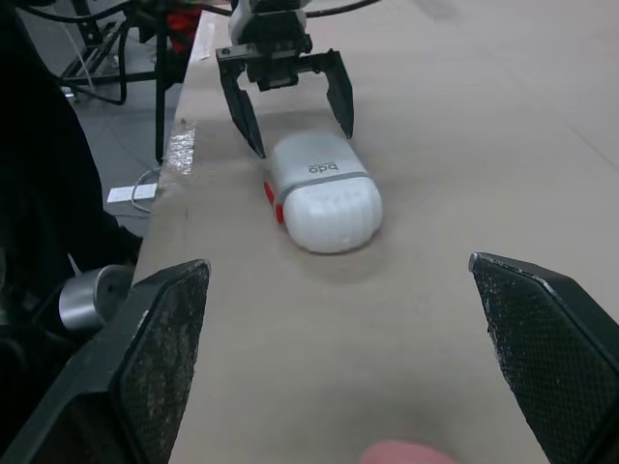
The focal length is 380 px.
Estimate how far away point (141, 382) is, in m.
0.061
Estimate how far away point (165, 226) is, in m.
0.284
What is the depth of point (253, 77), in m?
0.308
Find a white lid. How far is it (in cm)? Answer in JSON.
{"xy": [334, 217], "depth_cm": 23.5}
